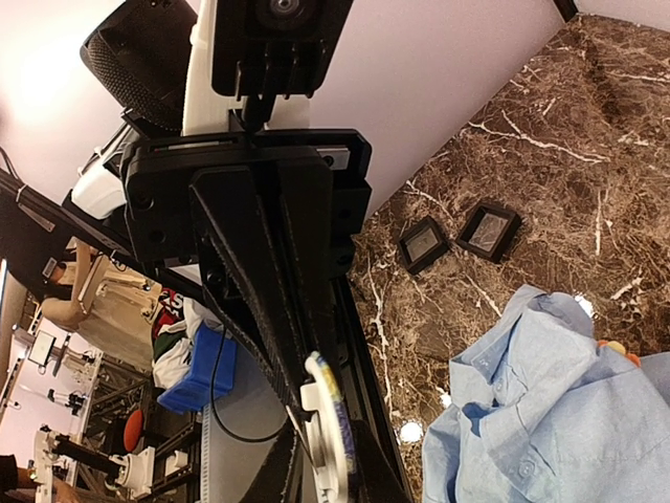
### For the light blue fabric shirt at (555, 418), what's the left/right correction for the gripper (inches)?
Looks like 5.9 inches right.

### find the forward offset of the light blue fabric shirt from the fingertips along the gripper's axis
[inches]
Still 2.3 inches.

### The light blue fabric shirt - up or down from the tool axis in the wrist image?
Down, in its own frame.

